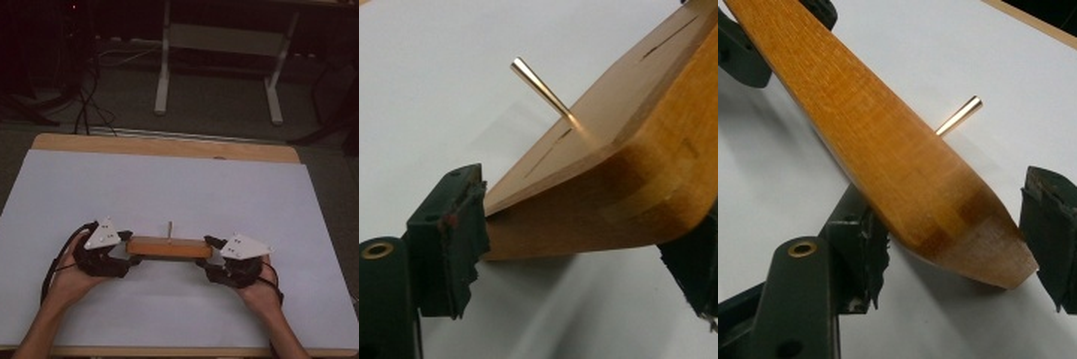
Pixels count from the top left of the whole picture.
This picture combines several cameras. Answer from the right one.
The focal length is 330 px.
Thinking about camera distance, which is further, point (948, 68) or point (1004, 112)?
point (948, 68)

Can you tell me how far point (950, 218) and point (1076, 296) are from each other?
0.035m

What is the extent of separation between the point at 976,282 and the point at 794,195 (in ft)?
0.361

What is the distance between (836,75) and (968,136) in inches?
6.22

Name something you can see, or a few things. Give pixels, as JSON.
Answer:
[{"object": "peg", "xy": [959, 116]}]

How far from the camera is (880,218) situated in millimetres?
81

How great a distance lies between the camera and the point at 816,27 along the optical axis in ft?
0.362

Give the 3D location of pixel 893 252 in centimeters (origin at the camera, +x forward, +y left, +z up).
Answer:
(16.8, 0.1, -3.7)

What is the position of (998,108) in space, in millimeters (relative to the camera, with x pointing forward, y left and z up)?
(267, -85, 60)

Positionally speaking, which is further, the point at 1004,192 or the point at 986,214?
the point at 1004,192

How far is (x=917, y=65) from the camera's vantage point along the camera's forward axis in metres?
0.309

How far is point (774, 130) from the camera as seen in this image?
228 mm

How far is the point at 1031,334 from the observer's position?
0.141 metres

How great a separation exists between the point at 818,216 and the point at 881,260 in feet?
0.338

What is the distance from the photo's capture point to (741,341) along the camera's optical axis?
64 mm

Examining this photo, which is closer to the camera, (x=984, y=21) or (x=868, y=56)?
(x=868, y=56)

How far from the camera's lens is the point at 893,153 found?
81 millimetres

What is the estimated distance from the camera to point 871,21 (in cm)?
37.2
